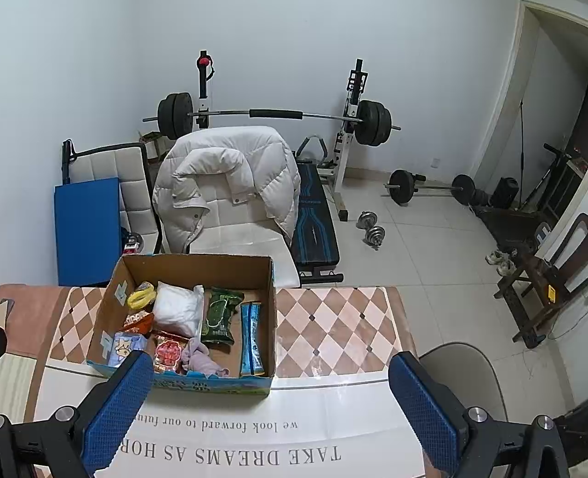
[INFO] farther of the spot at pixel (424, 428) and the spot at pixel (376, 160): The spot at pixel (376, 160).
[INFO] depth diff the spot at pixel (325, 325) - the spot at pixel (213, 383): 7.4 in.
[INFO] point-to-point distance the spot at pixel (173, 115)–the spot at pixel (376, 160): 64.5 in.
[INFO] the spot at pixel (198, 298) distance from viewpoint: 21.4 in.
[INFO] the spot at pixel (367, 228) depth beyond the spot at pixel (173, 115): 17.8 in.
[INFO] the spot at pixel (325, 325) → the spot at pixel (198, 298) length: 10.7 in.
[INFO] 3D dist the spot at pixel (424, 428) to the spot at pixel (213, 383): 15.6 in.
